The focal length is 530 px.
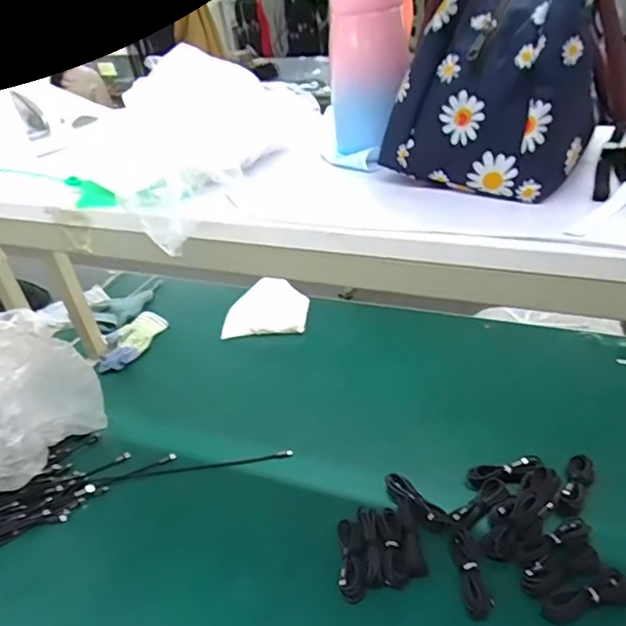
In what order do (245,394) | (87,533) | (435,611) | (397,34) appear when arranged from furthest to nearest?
(245,394) > (87,533) > (435,611) > (397,34)

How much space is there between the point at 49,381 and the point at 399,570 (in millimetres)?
598

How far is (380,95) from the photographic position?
20.16 inches

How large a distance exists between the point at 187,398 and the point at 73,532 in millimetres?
310

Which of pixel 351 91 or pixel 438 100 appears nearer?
pixel 438 100

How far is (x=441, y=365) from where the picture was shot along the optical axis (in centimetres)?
84.0

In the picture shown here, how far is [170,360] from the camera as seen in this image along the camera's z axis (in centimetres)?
113.1

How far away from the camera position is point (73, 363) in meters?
0.88

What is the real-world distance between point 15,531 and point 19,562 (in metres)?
0.05

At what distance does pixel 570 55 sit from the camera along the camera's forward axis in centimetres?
37.4

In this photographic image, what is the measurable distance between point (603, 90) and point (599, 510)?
0.55m

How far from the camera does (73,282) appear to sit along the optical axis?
1067 millimetres

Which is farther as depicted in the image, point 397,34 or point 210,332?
point 210,332

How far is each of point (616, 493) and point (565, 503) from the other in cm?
8.2

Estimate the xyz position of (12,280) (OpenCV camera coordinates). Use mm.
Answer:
(-613, -59, 1137)

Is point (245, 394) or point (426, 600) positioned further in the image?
point (245, 394)

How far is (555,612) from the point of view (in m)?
0.60

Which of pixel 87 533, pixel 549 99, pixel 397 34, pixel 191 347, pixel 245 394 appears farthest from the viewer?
pixel 191 347

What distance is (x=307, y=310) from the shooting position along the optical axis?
116.9 cm

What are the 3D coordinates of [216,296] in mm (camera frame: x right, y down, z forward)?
(-228, -33, 1292)

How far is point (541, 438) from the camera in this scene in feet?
2.73

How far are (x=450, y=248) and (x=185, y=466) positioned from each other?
2.175 ft

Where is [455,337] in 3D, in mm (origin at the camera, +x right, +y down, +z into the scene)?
(219, 40, 809)
